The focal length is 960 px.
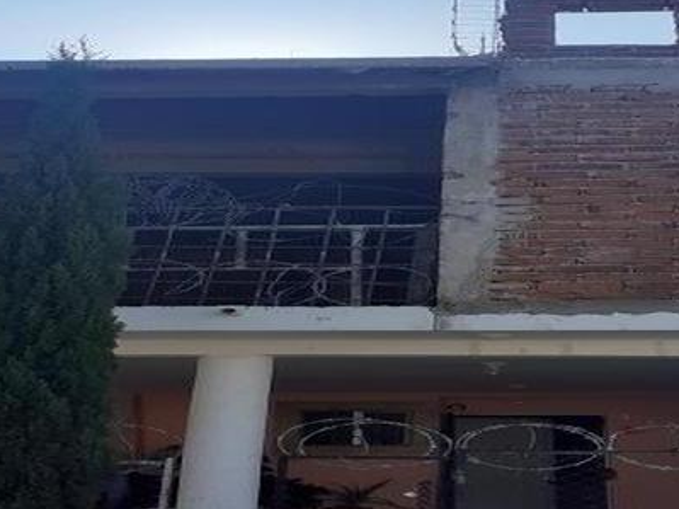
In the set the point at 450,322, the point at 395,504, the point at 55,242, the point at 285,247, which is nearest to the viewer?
the point at 55,242

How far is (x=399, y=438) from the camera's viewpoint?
1373 cm

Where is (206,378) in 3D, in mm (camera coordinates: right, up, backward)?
(-1151, -1118, -8675)

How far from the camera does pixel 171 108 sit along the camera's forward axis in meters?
10.4

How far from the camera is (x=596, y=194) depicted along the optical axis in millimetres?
8364

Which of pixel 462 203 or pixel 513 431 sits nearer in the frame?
pixel 462 203

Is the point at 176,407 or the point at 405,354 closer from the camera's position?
the point at 405,354

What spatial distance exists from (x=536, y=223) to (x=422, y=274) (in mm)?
1228

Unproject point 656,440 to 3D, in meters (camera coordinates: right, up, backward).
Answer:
(4.61, -2.69, -13.31)

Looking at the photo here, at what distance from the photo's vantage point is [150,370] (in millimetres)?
10512

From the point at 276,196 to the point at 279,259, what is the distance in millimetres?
839

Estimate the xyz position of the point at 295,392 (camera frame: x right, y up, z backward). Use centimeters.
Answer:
(-58, -193, -1341)

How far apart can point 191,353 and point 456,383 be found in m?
4.59

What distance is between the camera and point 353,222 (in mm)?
10925

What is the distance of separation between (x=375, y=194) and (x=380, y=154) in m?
0.48

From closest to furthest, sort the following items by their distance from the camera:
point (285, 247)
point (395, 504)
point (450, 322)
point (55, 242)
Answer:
point (55, 242) → point (450, 322) → point (285, 247) → point (395, 504)

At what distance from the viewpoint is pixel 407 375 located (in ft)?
36.2

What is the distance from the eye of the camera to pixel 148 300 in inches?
378

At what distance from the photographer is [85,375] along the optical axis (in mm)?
6435

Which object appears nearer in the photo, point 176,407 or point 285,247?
point 285,247

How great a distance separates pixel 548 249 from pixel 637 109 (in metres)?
1.64

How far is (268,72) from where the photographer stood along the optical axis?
30.6 feet

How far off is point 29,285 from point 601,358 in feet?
15.7
